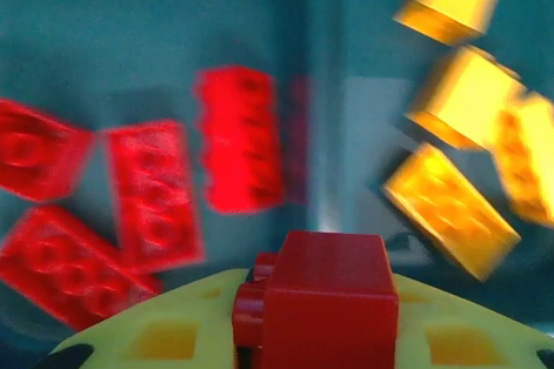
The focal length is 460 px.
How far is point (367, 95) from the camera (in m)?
0.25
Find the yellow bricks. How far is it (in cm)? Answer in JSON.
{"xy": [466, 95], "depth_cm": 22.3}
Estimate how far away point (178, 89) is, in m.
0.23
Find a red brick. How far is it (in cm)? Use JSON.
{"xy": [325, 295], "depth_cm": 5.9}
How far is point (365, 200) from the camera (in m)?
0.24
